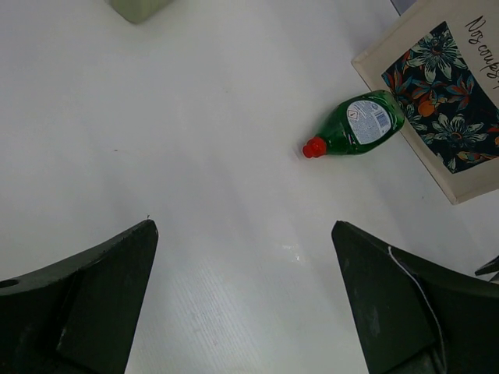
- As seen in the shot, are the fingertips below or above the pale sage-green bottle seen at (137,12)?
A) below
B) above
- A
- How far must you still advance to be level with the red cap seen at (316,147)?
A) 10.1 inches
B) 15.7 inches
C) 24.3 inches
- A
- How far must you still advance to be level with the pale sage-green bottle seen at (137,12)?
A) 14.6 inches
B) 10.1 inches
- A
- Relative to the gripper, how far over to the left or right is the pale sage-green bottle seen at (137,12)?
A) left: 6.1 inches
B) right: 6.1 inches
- A
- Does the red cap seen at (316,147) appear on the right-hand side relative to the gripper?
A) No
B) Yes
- B
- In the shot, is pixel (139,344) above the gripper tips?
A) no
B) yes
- A
